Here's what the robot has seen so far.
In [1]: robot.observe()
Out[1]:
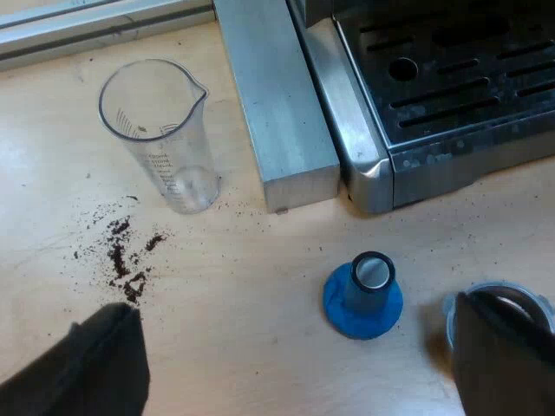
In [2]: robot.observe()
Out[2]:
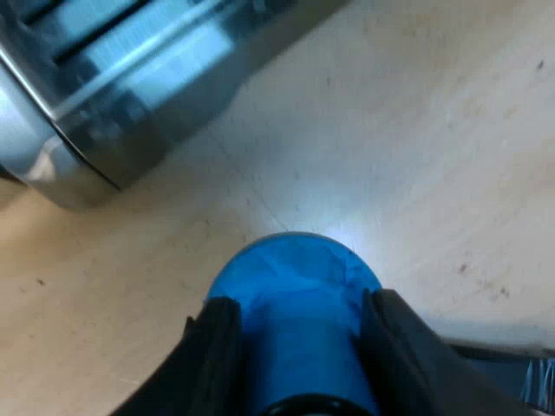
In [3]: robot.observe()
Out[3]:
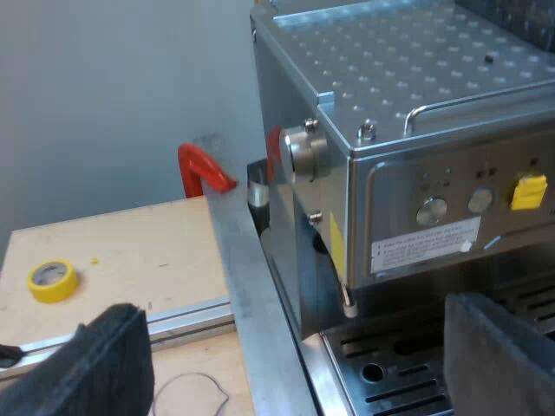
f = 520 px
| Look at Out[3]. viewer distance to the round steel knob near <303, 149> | 31 cm. |
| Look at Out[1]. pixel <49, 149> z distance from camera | 40 cm. |
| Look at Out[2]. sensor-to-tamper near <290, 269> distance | 12 cm. |
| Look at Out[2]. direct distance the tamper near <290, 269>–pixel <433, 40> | 17 cm. |
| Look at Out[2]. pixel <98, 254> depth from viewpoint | 23 cm. |
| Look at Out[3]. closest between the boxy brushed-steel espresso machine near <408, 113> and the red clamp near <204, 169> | The boxy brushed-steel espresso machine. |
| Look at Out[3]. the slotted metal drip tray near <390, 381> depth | 46 cm. |
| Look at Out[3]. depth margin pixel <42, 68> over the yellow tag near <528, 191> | 53 cm. |
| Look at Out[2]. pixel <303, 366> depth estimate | 9 cm. |
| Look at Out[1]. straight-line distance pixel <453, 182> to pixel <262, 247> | 14 cm. |
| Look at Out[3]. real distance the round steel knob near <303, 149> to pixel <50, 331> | 43 cm. |
